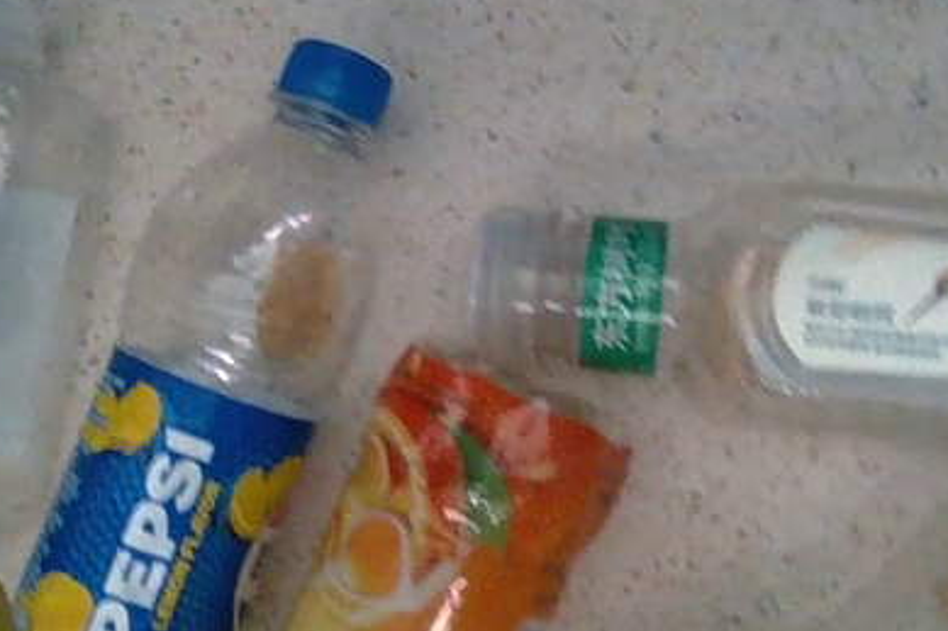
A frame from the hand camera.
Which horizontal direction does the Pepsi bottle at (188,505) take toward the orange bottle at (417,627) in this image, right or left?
right

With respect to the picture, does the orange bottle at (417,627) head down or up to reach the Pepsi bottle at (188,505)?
up

